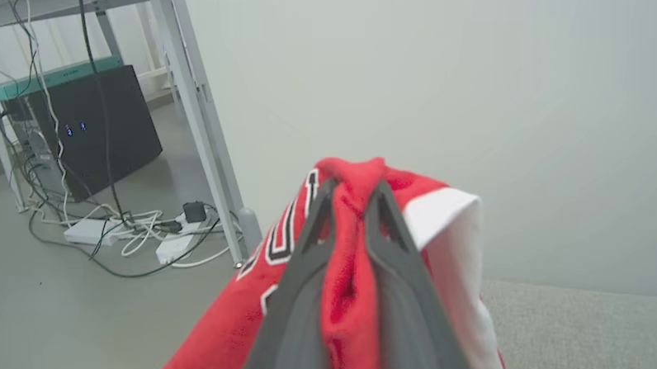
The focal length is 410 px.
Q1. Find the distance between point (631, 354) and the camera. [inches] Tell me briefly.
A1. 10.5 inches or so.

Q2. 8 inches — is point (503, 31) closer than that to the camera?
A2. no

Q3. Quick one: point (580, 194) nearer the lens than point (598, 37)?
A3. no

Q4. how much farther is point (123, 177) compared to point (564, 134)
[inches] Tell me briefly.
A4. About 44.9 inches further away.

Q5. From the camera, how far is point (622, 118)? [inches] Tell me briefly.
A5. Close to 19.3 inches.

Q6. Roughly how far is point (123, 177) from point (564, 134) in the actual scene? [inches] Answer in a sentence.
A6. That's roughly 63.6 inches.

